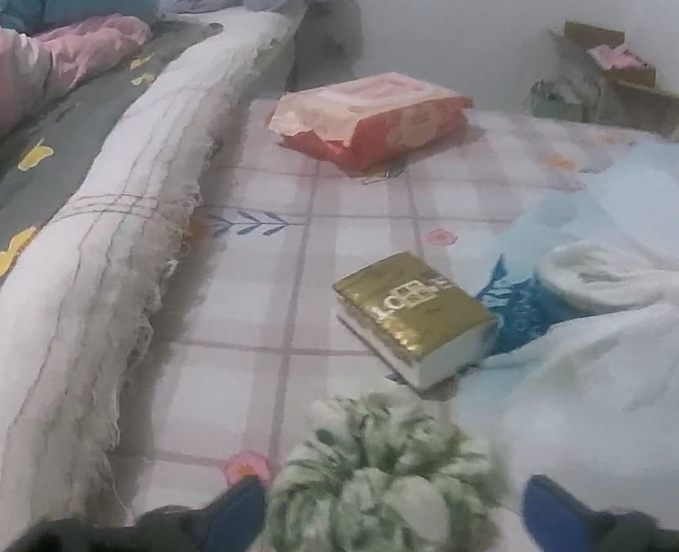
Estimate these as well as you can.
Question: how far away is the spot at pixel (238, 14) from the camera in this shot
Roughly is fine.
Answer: Approx. 118 centimeters

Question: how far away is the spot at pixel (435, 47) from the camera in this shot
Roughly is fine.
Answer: Approx. 181 centimeters

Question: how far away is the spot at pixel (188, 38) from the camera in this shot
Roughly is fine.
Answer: Approx. 89 centimeters

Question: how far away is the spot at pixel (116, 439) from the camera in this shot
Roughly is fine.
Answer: Approx. 19 centimeters

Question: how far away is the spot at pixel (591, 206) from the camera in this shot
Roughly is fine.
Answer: Approx. 24 centimeters

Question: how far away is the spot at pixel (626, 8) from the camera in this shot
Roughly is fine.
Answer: Approx. 163 centimeters

